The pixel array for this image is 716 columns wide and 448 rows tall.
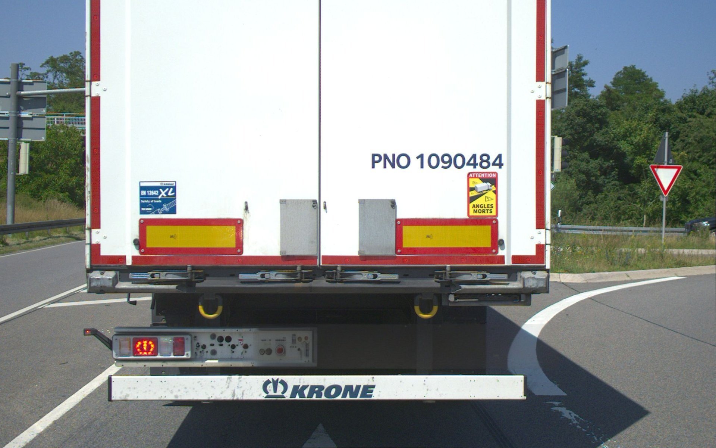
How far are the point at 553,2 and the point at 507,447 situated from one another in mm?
2643

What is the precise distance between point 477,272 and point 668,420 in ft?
9.62

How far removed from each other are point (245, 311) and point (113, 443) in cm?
153

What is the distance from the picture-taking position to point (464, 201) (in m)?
7.40

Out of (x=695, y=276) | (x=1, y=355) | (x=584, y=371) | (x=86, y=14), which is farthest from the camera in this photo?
(x=695, y=276)

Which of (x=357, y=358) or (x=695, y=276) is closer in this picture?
(x=357, y=358)

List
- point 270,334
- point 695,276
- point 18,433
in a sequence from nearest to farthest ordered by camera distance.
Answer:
point 18,433, point 270,334, point 695,276

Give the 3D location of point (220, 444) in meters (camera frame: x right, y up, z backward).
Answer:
(-0.83, -1.37, -7.88)

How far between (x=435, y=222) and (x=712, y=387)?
4.57 m

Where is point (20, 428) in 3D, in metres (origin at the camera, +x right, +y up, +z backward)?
(-2.25, -1.39, -8.58)

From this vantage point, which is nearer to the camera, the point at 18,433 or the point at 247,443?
the point at 247,443

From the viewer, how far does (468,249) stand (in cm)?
697

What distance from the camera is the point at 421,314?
8930 mm

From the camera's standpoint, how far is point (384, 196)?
7310mm

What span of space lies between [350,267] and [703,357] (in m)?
6.99

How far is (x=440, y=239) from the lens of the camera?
697 cm

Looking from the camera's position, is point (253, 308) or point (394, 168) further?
point (253, 308)

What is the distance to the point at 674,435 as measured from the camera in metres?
8.54

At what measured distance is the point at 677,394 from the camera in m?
10.4

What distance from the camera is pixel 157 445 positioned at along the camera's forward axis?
25.3 feet

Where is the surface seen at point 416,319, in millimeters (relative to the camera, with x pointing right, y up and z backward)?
(450, -734, -9425)

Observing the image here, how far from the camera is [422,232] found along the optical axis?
6.98 m

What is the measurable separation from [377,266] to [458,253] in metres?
0.45
